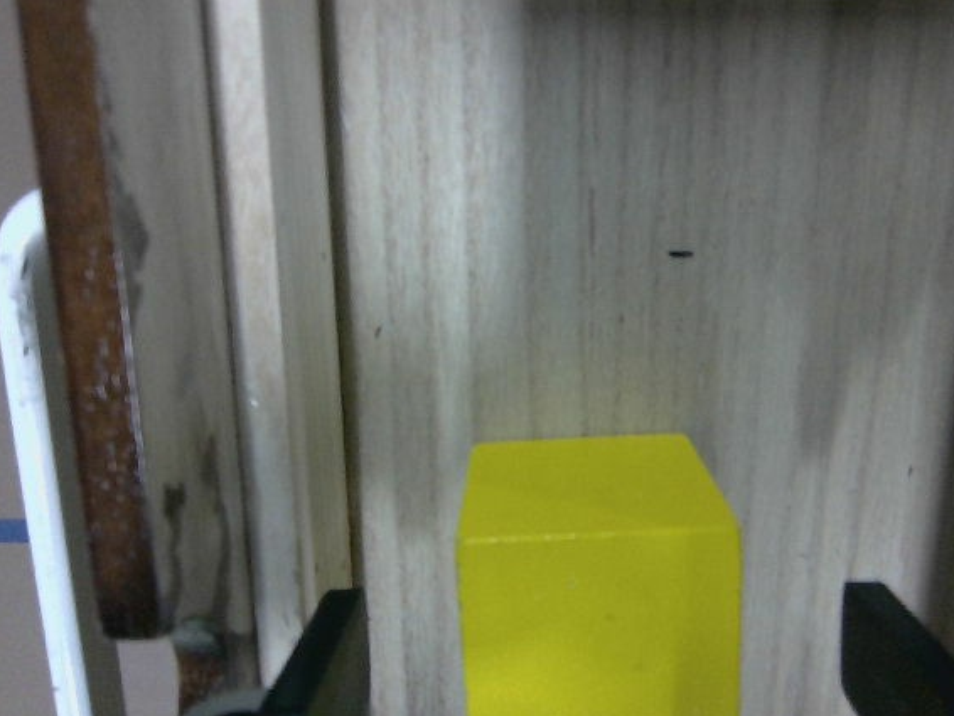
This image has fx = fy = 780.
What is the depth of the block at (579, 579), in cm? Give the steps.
True span ≈ 4.9 cm
Edges: (459, 579), (742, 579)
Span in pixels = 742 - 459 = 283 px
Distance = focal length * true span / span in pixels = 780 * 4.9 / 283 = 13.5 cm
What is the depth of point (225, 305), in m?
0.129
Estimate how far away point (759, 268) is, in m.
0.173
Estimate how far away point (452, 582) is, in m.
0.185
